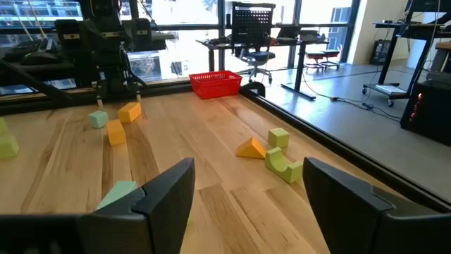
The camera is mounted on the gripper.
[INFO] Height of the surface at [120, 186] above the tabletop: 1.7 cm
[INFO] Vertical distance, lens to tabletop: 25.3 cm
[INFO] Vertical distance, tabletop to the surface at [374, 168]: 1.8 cm
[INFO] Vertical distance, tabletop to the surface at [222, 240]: 0.0 cm
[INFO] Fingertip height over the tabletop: 18.5 cm
